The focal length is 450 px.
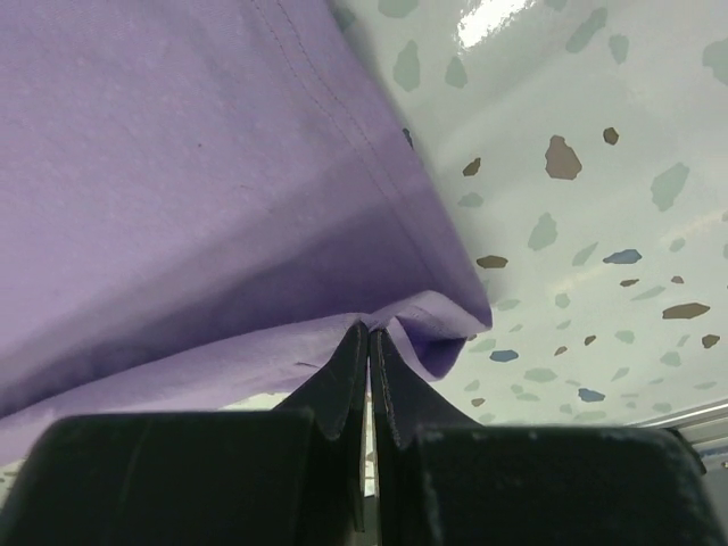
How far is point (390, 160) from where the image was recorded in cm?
17.2

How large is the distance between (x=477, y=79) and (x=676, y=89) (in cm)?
6.6

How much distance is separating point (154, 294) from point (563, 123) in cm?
20.9

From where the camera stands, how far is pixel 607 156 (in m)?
0.165

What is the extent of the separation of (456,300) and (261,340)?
0.099 metres

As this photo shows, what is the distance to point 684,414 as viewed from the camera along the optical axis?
0.292 meters

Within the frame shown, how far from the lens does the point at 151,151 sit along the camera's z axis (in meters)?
0.174

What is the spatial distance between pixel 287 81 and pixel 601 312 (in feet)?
0.602

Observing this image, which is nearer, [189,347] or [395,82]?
[395,82]

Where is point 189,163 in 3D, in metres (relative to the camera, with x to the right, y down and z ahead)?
(-0.073, -0.046, 0.177)

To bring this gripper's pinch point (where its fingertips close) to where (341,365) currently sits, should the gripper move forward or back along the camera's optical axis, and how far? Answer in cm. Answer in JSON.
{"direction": "back", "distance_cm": 4.5}

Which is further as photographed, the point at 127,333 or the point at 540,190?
the point at 127,333

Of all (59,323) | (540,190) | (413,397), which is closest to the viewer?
(413,397)

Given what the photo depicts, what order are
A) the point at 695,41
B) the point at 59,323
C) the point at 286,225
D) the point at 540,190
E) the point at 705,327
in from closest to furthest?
the point at 695,41 < the point at 540,190 < the point at 286,225 < the point at 705,327 < the point at 59,323

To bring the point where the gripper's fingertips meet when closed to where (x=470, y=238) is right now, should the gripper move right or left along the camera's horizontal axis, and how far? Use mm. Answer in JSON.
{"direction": "right", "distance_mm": 44}

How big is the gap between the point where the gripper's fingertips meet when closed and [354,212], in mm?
63

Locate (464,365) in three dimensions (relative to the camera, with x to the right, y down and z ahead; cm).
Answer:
(5.4, 5.1, 26.6)

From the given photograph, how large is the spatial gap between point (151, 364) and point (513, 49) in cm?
23.9

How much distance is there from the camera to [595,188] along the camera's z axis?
0.575 ft

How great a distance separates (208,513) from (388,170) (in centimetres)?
15.7

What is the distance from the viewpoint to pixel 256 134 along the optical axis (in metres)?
0.167

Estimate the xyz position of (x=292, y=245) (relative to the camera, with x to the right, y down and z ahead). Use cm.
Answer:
(-3.7, -1.6, 20.7)

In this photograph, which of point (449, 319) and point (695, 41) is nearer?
point (695, 41)

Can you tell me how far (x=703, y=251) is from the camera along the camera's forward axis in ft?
0.639

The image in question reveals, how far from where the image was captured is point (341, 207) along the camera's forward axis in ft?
0.621

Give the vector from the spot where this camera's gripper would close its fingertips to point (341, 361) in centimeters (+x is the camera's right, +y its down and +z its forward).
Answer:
(-0.6, 0.2, -4.1)

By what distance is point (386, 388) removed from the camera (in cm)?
9.1
